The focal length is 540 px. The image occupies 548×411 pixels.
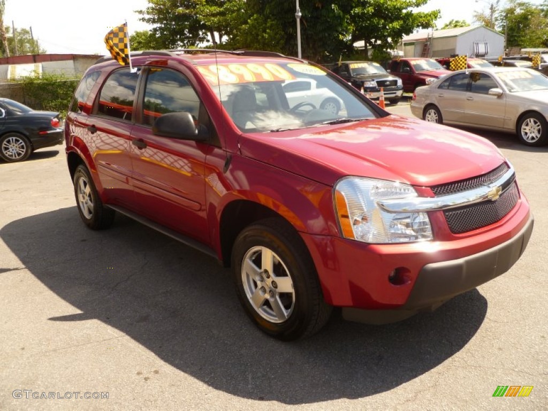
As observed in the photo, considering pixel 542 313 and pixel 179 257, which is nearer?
pixel 542 313

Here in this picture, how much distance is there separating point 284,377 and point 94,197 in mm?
3487

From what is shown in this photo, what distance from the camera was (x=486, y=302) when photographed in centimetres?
384

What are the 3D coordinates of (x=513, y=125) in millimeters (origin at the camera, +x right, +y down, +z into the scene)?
(4714, -1575, 10594)

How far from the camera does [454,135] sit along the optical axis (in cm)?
375

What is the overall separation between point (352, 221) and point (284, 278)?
644 mm

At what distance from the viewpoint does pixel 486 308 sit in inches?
148

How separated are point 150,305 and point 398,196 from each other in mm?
2172

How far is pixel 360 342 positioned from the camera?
3.42 meters

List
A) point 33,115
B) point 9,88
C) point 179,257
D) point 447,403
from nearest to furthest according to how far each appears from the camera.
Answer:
point 447,403, point 179,257, point 33,115, point 9,88

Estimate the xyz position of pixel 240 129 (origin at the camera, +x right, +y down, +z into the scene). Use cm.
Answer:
(-23, -52, 367)

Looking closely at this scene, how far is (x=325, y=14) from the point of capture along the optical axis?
2972cm

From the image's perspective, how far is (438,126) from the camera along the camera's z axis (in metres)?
4.07

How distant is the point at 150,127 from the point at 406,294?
8.54ft

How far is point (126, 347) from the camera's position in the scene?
3.49 meters

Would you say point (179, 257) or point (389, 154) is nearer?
point (389, 154)

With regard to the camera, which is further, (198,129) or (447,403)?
(198,129)

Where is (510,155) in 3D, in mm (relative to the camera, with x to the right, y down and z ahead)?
(4150, -869, 9453)

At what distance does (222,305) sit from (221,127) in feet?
4.39

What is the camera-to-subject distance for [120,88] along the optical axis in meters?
5.04

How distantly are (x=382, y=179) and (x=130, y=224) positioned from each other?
398 cm

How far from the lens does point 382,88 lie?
16.8 m

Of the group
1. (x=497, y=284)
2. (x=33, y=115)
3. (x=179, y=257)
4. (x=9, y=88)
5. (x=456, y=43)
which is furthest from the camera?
(x=456, y=43)
